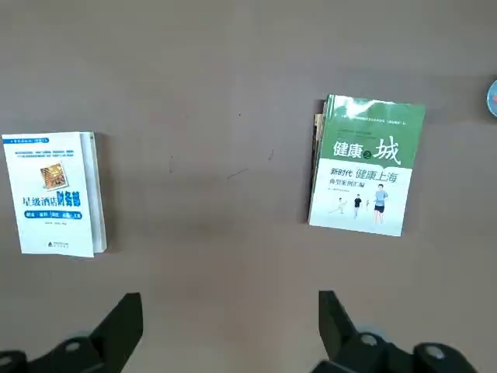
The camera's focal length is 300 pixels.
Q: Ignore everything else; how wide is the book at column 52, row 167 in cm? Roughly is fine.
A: about 16cm
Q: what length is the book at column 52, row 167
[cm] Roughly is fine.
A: about 23cm
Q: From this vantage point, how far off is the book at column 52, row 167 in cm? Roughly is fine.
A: about 56cm
